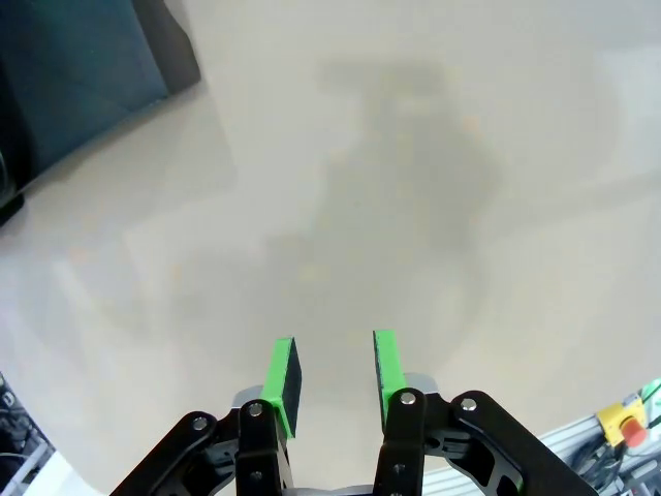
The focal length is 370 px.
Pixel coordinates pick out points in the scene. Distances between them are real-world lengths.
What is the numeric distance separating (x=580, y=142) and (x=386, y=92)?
0.154 m

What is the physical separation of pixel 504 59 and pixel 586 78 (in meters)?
0.072

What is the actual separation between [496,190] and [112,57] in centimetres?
26.7

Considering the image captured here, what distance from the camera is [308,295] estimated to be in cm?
28.6

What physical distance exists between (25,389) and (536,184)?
0.631 m

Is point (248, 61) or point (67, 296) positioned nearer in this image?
point (248, 61)

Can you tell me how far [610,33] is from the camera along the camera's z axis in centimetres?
19.8

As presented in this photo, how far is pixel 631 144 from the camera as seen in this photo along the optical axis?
0.740 ft

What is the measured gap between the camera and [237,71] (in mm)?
235

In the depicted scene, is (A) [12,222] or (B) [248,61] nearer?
(B) [248,61]

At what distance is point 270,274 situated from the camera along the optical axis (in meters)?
0.283

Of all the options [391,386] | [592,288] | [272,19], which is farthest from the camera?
[592,288]

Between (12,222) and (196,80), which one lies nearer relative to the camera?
(196,80)

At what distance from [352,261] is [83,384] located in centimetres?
34.0

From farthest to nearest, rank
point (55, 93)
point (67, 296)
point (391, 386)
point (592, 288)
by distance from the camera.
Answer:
point (67, 296)
point (592, 288)
point (55, 93)
point (391, 386)

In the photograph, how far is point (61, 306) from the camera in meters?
0.312

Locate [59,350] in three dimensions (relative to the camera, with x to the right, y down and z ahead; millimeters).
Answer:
(-305, 108, 333)

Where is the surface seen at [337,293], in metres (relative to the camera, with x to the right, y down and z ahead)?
(0.005, 0.030, 0.284)

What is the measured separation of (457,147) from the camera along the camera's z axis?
0.243 m

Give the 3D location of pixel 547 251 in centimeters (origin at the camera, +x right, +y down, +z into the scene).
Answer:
(17.0, -0.2, 26.1)

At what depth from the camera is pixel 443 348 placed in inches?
11.60

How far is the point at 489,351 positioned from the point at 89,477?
1.912ft

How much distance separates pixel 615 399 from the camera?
306 mm
